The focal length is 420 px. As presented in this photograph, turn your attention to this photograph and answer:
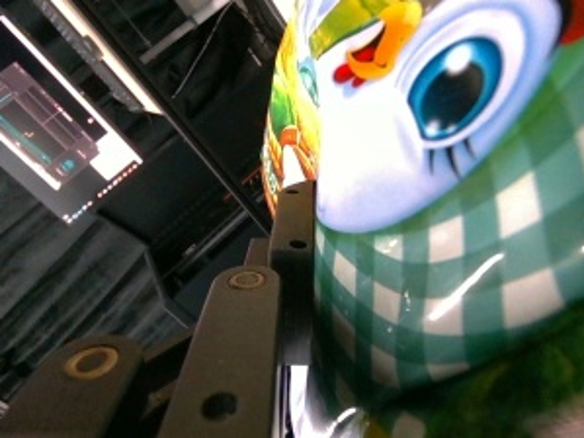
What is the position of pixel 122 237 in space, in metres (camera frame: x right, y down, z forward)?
(-0.846, 0.093, 2.185)

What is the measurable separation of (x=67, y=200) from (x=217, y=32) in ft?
3.051

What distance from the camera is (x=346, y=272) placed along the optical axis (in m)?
0.079

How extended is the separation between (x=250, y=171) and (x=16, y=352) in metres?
1.469

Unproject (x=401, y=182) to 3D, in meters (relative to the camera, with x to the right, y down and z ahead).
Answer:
(0.018, -0.006, 0.067)

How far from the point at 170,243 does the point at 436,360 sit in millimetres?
2119

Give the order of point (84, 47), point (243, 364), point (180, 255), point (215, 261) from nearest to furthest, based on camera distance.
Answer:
point (243, 364) < point (84, 47) < point (215, 261) < point (180, 255)

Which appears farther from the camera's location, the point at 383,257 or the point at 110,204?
the point at 110,204

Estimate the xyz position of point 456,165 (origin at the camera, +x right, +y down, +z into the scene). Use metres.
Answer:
(0.024, -0.008, 0.060)

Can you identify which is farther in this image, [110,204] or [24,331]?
[24,331]

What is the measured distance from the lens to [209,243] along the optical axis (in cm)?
206.2

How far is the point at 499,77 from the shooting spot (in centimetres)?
5.4

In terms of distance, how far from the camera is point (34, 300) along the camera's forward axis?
7.004 ft

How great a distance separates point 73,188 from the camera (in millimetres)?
1587

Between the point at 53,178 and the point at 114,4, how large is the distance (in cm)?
74.1

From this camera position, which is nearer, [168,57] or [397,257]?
[397,257]

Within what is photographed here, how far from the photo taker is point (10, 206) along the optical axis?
1.975m

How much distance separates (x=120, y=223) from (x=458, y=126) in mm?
1919

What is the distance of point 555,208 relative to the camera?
5.1 cm

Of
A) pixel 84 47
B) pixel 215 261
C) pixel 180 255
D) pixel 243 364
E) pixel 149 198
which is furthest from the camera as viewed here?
pixel 180 255

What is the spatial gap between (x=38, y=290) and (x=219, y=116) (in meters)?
1.270

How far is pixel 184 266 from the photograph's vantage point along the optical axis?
6.731 feet

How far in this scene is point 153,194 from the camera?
1.817 m
